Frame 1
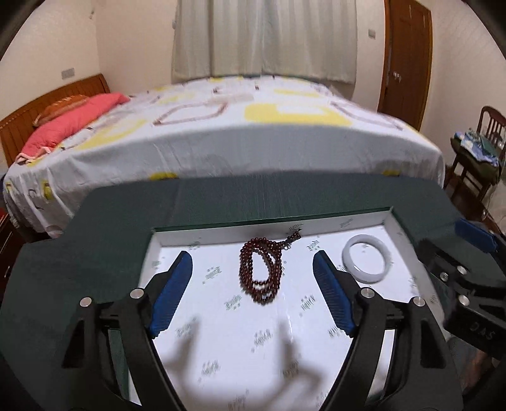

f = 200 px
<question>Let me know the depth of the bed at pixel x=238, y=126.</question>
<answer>About 37 cm</answer>
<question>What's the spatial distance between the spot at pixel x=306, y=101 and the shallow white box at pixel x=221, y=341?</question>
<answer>About 68 cm</answer>
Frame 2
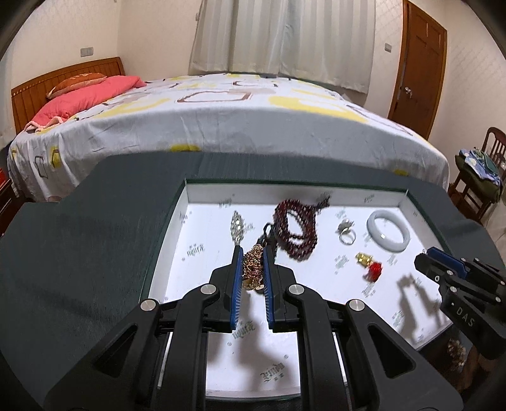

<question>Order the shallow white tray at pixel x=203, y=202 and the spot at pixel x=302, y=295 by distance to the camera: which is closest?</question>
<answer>The spot at pixel x=302, y=295</answer>
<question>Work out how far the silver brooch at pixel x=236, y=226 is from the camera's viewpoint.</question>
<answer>About 21 cm</answer>
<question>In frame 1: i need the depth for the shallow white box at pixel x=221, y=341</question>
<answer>About 15 cm</answer>
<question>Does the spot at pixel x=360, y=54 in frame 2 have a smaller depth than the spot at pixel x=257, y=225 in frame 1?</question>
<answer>No</answer>
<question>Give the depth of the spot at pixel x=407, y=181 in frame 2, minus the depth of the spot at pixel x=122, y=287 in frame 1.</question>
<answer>19 cm</answer>
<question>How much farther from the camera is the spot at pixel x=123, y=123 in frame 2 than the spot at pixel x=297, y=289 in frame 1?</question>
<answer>20 cm</answer>
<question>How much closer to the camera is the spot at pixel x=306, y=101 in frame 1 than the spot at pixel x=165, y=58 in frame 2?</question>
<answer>73 cm</answer>
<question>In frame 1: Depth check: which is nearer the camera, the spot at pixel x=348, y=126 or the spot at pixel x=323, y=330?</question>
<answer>The spot at pixel x=323, y=330</answer>
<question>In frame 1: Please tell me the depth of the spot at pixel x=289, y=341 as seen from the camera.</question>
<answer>About 15 cm</answer>
